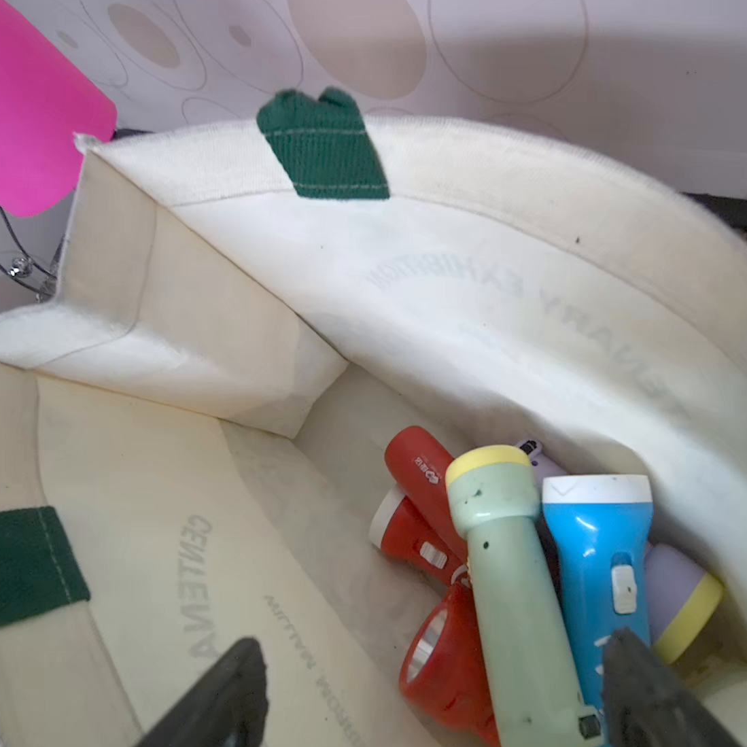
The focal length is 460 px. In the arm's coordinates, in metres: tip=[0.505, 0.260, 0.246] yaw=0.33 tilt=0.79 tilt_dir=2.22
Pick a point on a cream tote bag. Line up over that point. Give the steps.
Cream tote bag: pixel (488, 154)
Spot straight below the gripper: (509, 599)
Gap right in the picture ≈ 0.012 m, ignoring height (the point only appears left of the landing spot because of the viewpoint)
Gap up in the picture ≈ 0.122 m
Picture right, in the arm's axes = (cos(yaw), sin(yaw)) = (cos(0.33), sin(0.33)) = (0.946, 0.324)
Picture up, in the arm's axes = (-sin(yaw), cos(yaw)) = (-0.324, 0.946)
Move = gap right × picture right + gap up × picture up = 0.012 × (0.946, 0.324) + 0.122 × (-0.324, 0.946) = (-0.028, 0.119) m
New position = tip + move = (0.505, 0.260) + (-0.028, 0.119) = (0.477, 0.379) m
Length of the move = √((-0.028)² + 0.119²) = 0.122 m
Lined up before the move (within 0.02 m)? 0.122 ≥ 0.02, so no
